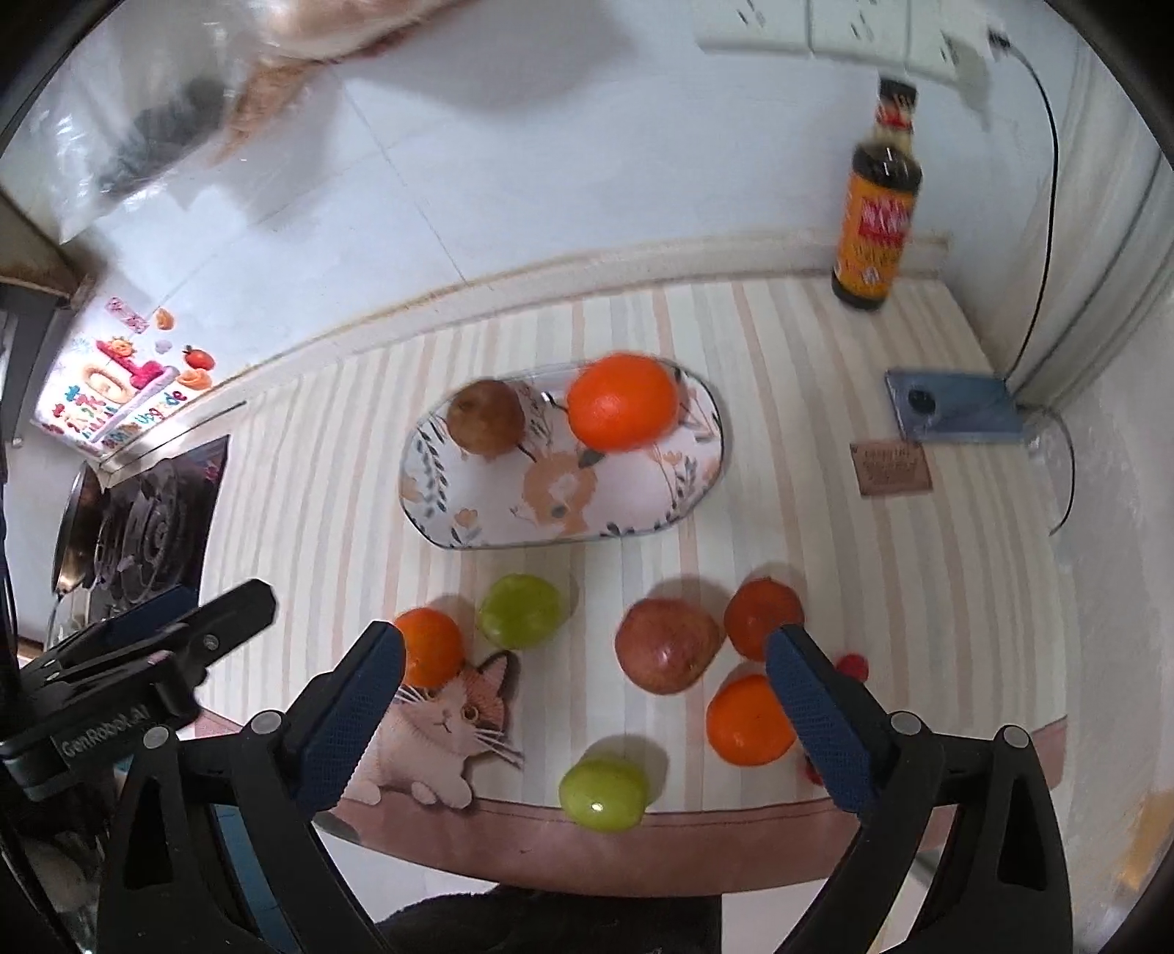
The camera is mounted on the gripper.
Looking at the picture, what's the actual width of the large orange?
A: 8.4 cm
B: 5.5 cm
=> A
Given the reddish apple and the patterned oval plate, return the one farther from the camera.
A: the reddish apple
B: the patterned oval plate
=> B
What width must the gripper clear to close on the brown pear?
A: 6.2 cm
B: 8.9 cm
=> A
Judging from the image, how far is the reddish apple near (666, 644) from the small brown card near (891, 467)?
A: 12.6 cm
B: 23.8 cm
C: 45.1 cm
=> B
